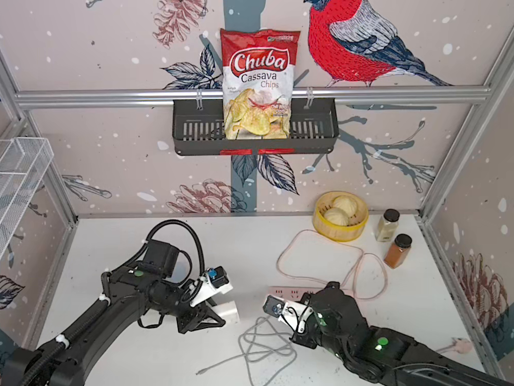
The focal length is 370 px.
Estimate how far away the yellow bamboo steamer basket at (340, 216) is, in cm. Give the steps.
Real span ≈ 17.9 cm
Endpoints: (312, 216), (368, 216)
Apparent span = 368 - 312 = 56 px
Distance from the camera = focal length · real span / apparent span = 370 · 17.9 / 56 = 118.3 cm
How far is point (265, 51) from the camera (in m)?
0.856
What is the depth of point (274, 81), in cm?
85.6
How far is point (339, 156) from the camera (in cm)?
114.4
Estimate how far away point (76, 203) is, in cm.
124.1
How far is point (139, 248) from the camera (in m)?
0.715
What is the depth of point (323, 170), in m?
1.183
